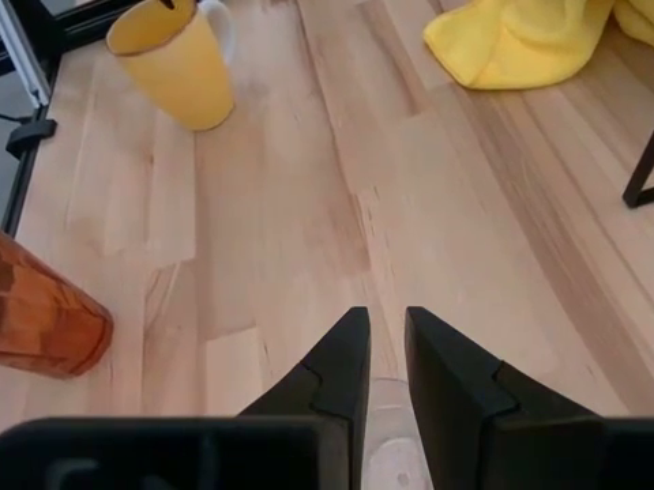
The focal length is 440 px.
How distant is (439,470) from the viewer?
8.0 cm

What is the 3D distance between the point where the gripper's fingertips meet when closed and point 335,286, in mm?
218

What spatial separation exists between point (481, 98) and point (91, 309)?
0.364 m

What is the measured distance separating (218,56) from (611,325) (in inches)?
15.31

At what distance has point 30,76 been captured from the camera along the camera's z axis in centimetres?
56.4

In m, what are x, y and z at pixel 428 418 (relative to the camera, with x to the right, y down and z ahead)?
(0.020, 0.034, 0.085)

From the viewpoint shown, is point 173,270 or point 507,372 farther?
point 173,270

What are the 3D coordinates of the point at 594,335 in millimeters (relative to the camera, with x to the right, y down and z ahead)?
(164, 56, 260)

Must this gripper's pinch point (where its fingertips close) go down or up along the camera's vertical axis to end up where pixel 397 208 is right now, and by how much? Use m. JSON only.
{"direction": "up", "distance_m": 0.048}

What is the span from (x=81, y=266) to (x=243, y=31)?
1.073ft

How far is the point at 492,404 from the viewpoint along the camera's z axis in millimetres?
60

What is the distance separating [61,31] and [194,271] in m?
0.468

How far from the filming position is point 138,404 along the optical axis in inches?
12.54

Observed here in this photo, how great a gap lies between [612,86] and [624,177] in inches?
3.76

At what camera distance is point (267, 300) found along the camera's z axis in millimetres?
335

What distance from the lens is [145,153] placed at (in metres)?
0.466

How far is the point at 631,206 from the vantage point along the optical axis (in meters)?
0.292

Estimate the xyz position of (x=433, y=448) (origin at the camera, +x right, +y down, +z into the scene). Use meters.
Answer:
(0.020, 0.038, 0.081)

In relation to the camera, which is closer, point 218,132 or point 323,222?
point 323,222

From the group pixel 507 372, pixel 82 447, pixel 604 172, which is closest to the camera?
pixel 82 447

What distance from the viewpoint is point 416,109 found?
0.396 meters

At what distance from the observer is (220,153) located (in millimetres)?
435

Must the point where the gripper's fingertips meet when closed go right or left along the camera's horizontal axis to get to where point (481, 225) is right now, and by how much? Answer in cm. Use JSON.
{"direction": "right", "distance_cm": 9.7}

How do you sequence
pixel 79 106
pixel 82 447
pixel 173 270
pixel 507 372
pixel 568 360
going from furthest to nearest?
1. pixel 79 106
2. pixel 173 270
3. pixel 568 360
4. pixel 507 372
5. pixel 82 447

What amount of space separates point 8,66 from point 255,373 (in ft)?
1.970

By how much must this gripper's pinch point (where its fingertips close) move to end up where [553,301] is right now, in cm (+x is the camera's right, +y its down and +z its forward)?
(13.1, 1.7, 16.9)
